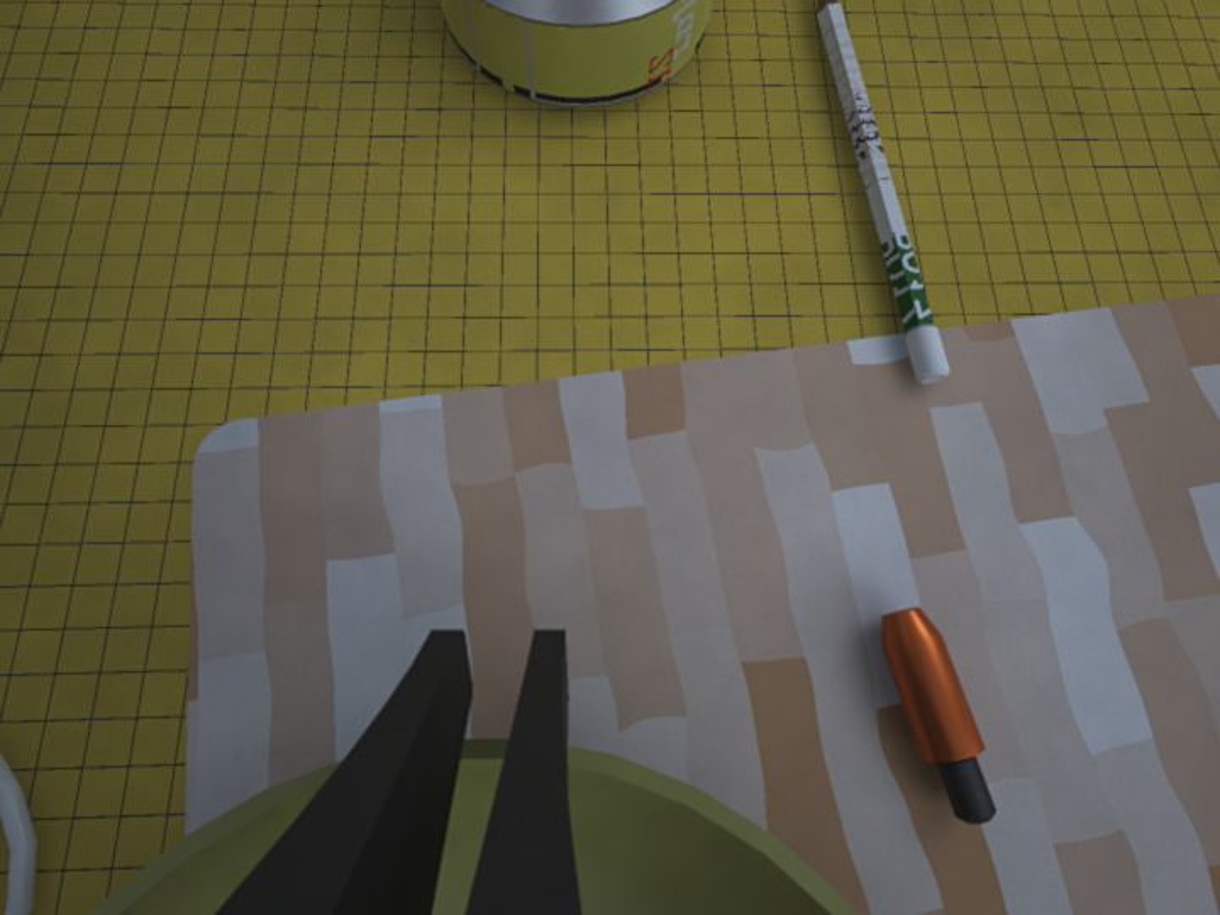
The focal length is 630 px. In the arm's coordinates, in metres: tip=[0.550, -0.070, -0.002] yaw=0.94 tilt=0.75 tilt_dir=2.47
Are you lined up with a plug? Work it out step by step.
Plug: pixel (937, 710)
Where the gripper would land if lowered vertically: (531, 649)
Gap right in the image: about 0.090 m
Gap up in the image: about -0.012 m
Image right, in the arm's axes = (cos(yaw), sin(yaw)) = (cos(0.94), sin(0.94)) = (0.590, 0.808)
Image up, in the arm's axes = (-sin(yaw), cos(yaw)) = (-0.808, 0.590)
Move = gap right * image right + gap up * image up = 0.090 * (0.590, 0.808) + (-0.012) * (-0.808, 0.590) = (0.063, 0.066) m
Target = tip + move = (0.550, -0.070) + (0.063, 0.066) = (0.613, -0.004) m
Length of the move = sqrt(0.063^2 + 0.066^2) = 0.091 m
Lined up (within 0.02 m)? 0.091 >= 0.02, so no
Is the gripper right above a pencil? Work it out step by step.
Pencil: pixel (883, 200)
Where the gripper would land if lowered vertically: (531, 649)
Gap right in the image: about 0.097 m
Gap up in the image: about 0.124 m
Image right, in the arm's axes = (cos(yaw), sin(yaw)) = (cos(0.94), sin(0.94)) = (0.590, 0.808)
Image up, in the arm's axes = (-sin(yaw), cos(yaw)) = (-0.808, 0.590)
Move = gap right * image right + gap up * image up = 0.097 * (0.590, 0.808) + 0.124 * (-0.808, 0.590) = (-0.043, 0.152) m
Target = tip + move = (0.550, -0.070) + (-0.043, 0.152) = (0.507, 0.082) m
Length of the move = sqrt((-0.043)^2 + 0.152^2) = 0.158 m
Lined up (within 0.02 m)? 0.158 >= 0.02, so no
